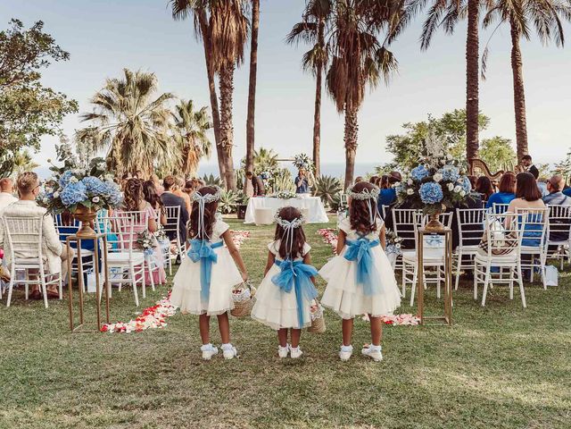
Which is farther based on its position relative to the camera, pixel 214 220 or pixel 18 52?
pixel 18 52

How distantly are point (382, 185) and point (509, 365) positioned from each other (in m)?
3.82

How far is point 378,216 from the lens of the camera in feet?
13.9

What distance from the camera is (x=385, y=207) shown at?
7.07 metres

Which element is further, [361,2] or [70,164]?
[361,2]

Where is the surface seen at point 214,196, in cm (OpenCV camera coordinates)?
(-57, -15, 402)

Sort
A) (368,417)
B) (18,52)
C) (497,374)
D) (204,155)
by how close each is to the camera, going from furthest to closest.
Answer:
(204,155)
(18,52)
(497,374)
(368,417)

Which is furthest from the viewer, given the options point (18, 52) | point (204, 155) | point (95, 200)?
point (204, 155)

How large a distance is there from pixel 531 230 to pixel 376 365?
3323 mm

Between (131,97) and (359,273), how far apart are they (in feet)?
65.8

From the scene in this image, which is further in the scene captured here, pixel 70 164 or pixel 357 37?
pixel 357 37

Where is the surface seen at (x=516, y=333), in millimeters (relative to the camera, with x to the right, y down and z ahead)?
(2168, 1120, 4680)

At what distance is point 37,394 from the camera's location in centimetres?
345

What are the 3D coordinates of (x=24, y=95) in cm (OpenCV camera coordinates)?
(-716, -327, 1366)

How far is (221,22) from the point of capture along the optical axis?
15508 mm

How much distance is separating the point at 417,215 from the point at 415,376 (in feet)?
10.9

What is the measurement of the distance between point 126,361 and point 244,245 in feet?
21.2

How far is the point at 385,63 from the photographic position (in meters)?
16.4

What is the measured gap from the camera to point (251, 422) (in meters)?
3.01

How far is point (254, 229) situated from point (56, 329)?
865 cm

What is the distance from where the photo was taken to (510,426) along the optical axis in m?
2.92

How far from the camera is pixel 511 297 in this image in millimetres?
5957

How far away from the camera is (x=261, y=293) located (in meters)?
3.95
